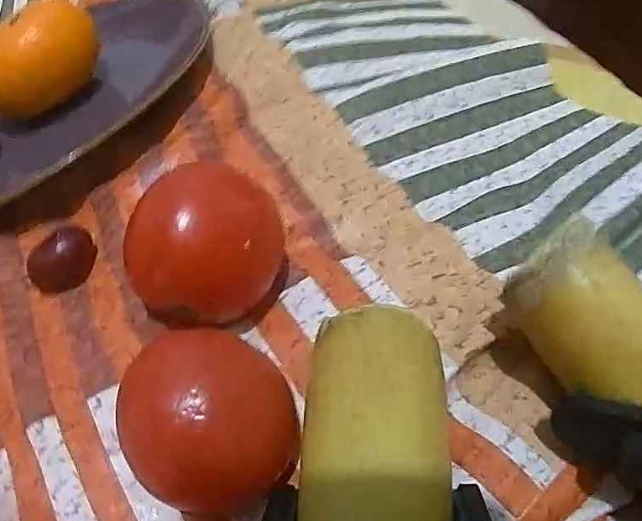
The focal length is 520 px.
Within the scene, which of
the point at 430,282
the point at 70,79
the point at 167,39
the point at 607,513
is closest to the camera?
the point at 607,513

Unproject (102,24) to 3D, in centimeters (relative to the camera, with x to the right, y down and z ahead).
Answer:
(-13.6, -15.2, 27.8)

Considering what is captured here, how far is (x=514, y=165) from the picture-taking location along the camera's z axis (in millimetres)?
216

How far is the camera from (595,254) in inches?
4.87

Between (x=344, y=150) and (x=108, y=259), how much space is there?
0.10 metres

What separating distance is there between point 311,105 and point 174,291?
0.12 m

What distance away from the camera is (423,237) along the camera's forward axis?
0.600ft

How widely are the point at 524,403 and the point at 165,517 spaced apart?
10.8cm

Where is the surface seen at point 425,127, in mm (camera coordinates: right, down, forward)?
(44, -60, 221)

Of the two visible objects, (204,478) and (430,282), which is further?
(430,282)

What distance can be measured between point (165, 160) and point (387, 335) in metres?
0.13

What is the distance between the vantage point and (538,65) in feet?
0.82

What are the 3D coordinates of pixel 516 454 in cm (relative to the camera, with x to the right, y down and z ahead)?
(5.4, 5.3, 12.9)

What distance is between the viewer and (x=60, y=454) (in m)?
0.13

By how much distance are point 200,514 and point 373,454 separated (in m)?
0.06

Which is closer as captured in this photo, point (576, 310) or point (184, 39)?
point (576, 310)

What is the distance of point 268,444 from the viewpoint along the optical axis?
0.12 meters

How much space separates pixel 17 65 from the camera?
200 millimetres

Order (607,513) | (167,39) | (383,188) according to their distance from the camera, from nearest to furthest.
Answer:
1. (607,513)
2. (383,188)
3. (167,39)

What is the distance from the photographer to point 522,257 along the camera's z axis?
17.8 cm

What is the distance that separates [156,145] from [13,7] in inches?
9.91

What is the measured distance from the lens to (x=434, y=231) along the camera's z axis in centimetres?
18.6

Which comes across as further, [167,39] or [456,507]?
[167,39]
